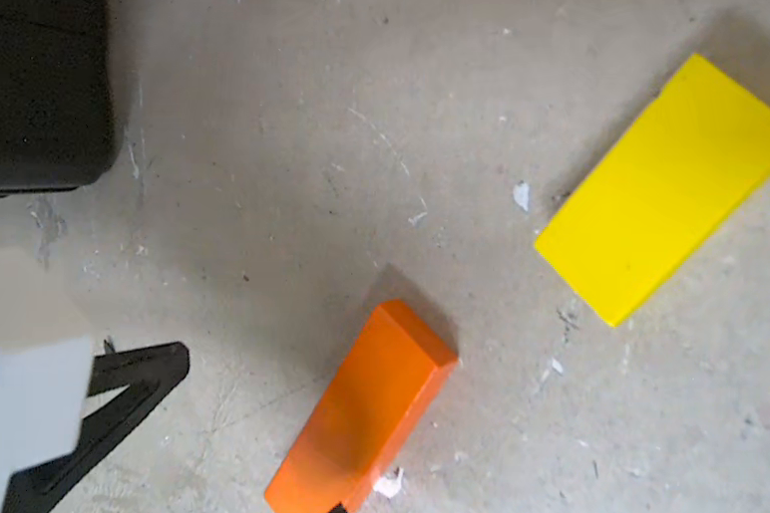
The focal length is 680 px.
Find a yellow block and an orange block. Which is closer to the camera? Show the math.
Yellow block: pixel (707, 141), depth: about 15.9 cm
Orange block: pixel (394, 371), depth: about 21.5 cm
Compare the depths: 15.9 < 21.5
Closer to the camera: yellow block
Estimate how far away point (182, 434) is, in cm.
30.2
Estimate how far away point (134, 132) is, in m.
0.32
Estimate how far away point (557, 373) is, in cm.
19.8
